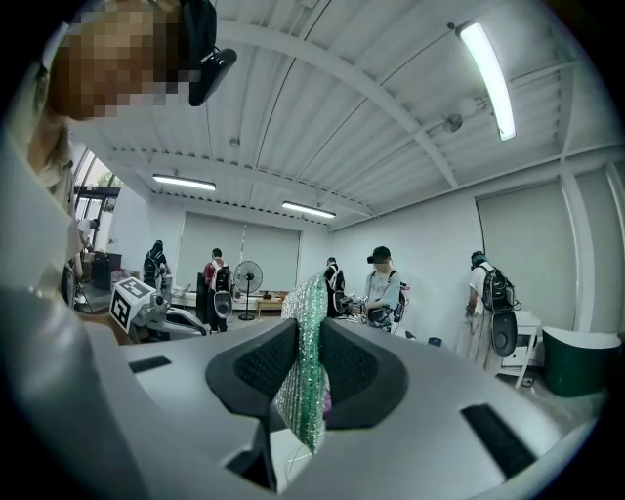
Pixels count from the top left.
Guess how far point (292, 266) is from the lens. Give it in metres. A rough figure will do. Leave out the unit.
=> 4.5
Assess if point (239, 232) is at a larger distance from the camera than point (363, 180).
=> yes
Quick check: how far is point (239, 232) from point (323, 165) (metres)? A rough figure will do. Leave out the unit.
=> 3.1
